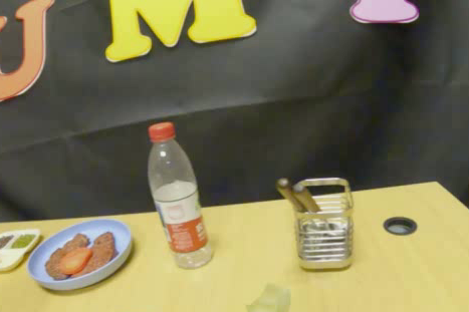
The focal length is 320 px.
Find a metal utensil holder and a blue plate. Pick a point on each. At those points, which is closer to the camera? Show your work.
Metal utensil holder: pixel (321, 228), depth ≈ 43.7 cm
Blue plate: pixel (94, 228), depth ≈ 55.1 cm
Comparison: 43.7 < 55.1
Closer to the camera: metal utensil holder
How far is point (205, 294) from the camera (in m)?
0.40
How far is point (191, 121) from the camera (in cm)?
70.2
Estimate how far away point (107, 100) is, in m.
0.66
